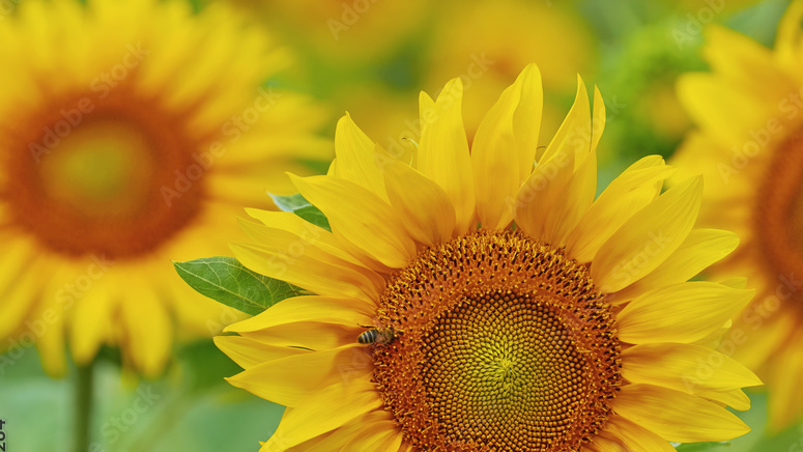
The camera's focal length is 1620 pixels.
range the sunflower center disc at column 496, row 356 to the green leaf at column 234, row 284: 9.8 cm
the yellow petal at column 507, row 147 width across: 2.1 cm
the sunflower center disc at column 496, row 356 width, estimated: 8.9 cm
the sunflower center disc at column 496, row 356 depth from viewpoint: 59.1 cm
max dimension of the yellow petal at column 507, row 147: 6.0 cm
